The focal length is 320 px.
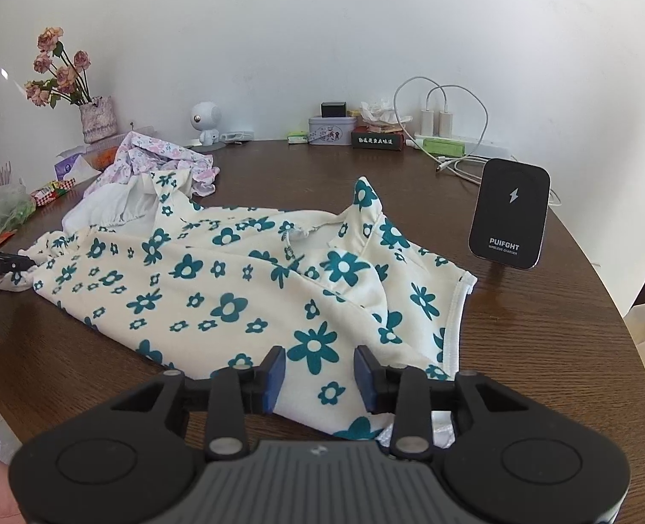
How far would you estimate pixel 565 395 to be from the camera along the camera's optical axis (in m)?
0.144

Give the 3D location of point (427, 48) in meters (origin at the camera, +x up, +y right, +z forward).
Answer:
(0.482, 0.233, 0.568)

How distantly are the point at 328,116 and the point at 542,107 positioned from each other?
1.676 ft

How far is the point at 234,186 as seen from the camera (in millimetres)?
482

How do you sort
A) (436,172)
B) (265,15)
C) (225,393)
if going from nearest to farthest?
(225,393) → (436,172) → (265,15)

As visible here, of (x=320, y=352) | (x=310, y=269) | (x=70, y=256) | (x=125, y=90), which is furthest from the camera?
(x=125, y=90)

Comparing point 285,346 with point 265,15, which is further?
point 265,15

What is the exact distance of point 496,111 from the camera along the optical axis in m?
0.591

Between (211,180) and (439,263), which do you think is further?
(211,180)

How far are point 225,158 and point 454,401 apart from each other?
0.685 m

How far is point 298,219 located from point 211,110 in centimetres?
57.7

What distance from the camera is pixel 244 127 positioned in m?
0.804

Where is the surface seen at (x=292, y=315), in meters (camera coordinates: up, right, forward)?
(-0.034, -0.019, 0.199)

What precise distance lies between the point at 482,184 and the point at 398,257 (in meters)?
0.098

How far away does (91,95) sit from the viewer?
861 mm

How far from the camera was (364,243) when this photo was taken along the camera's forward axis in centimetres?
27.4

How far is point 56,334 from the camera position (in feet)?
0.692

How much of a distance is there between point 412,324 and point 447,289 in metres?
0.052

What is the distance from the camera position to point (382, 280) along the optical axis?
235mm

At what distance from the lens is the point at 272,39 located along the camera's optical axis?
2.137 feet

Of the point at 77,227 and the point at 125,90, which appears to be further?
the point at 125,90

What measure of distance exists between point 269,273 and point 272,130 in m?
0.669

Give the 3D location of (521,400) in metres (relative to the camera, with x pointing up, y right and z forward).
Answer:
(-0.035, 0.052, 0.066)
